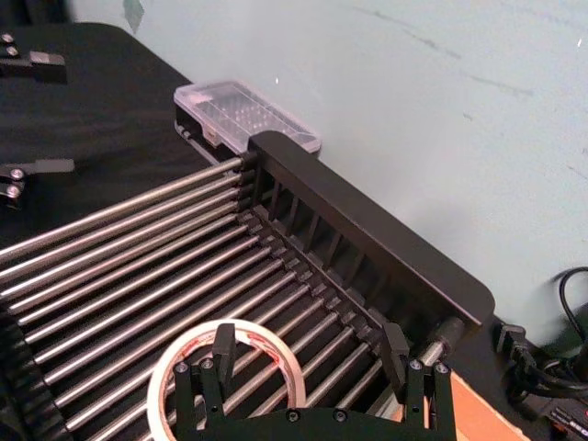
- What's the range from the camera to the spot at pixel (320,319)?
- I'd say 28.3 cm.
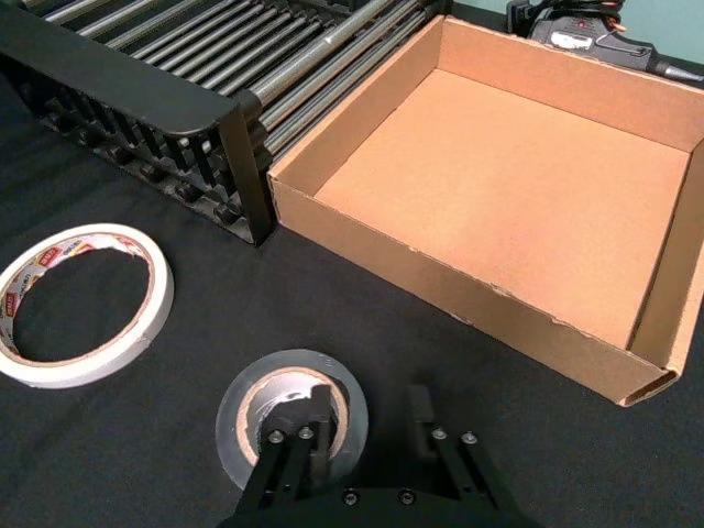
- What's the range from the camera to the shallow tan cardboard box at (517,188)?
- I'd say 26.9 cm.
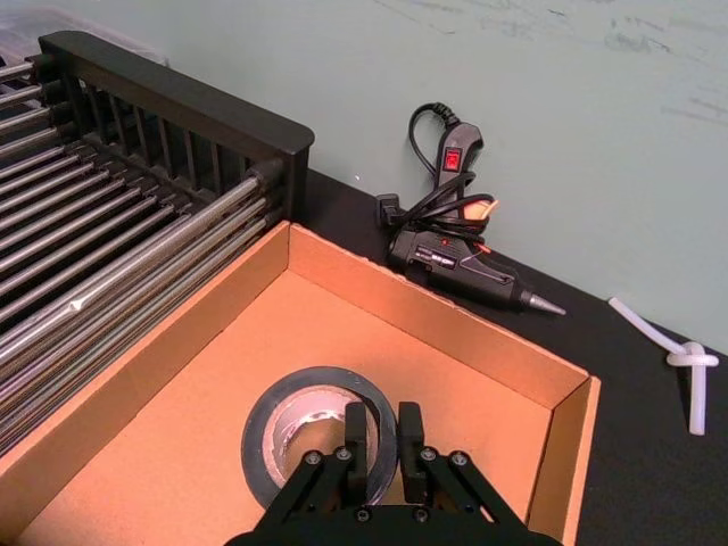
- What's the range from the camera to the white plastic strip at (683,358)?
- I'd say 28.7 cm.
